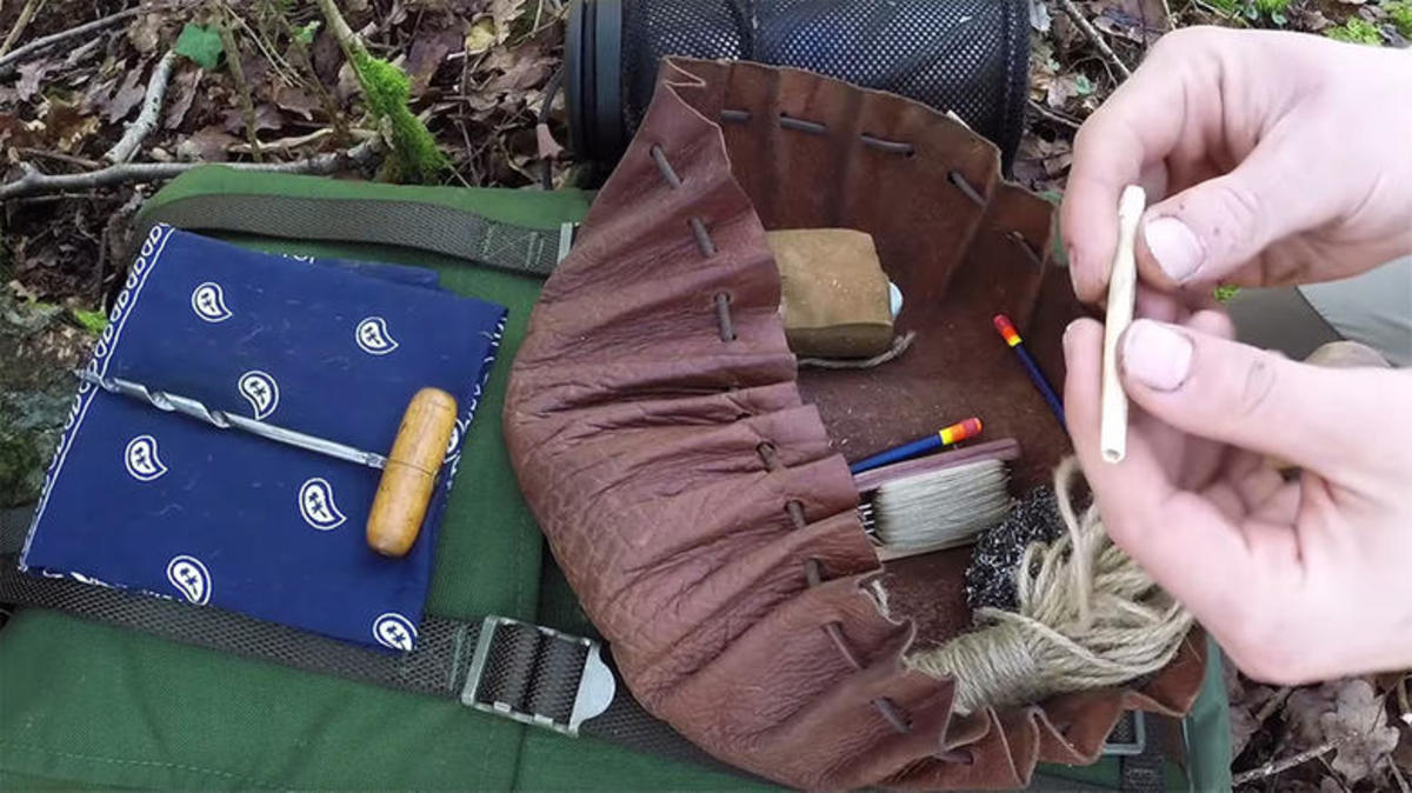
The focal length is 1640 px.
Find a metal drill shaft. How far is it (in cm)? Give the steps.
Pixel: (228, 418)
Edges: (73, 373), (384, 462)
Span in pixels = sqrt((384 - 73)^2 + (462 - 373)^2) = 323 px
Physical span: about 10.9 cm
Depth = focal length * physical span / span in pixels = 1640 * 10.9 / 323 = 55.3 cm
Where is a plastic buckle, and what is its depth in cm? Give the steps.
Pixel: (581, 700)
Edges: (471, 665), (614, 693)
Span in pixels = sqrt((614 - 471)^2 + (693 - 665)^2) = 146 px
Physical span: about 4.8 cm
Depth = focal length * physical span / span in pixels = 1640 * 4.8 / 146 = 53.9 cm
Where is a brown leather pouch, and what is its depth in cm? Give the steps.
Pixel: (770, 444)
Edges: (730, 65), (848, 782)
Span in pixels = sqrt((848 - 730)^2 + (782 - 65)^2) = 727 px
Physical span: about 24.4 cm
Depth = focal length * physical span / span in pixels = 1640 * 24.4 / 727 = 55.0 cm
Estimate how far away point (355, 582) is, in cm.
53.8
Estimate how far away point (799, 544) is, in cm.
50.4
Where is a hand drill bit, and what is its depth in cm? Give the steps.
Pixel: (395, 466)
Edges: (73, 373), (435, 480)
Span in pixels = sqrt((435 - 73)^2 + (480 - 373)^2) = 377 px
Physical span: about 12.5 cm
Depth = focal length * physical span / span in pixels = 1640 * 12.5 / 377 = 54.4 cm
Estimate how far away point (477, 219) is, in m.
0.63
